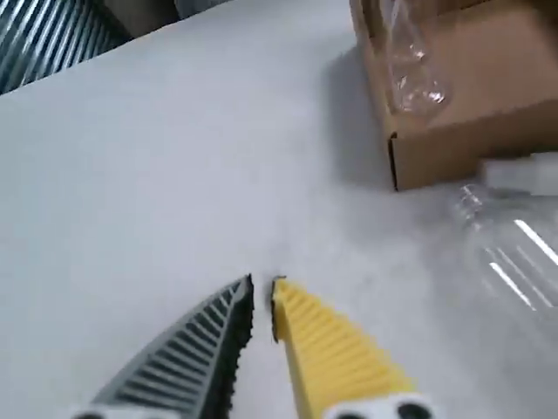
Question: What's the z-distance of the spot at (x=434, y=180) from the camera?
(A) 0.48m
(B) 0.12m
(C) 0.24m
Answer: C

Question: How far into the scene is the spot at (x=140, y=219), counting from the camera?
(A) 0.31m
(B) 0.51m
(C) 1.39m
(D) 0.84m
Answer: A

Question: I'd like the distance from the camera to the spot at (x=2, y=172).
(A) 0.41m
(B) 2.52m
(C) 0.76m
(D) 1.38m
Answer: A

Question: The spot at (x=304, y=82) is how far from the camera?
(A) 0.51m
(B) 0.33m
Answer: B

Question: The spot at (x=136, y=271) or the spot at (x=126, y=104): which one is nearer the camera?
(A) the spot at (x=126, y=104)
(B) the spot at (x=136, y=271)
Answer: B

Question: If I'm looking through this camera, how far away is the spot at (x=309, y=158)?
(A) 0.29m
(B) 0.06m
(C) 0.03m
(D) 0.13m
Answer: A

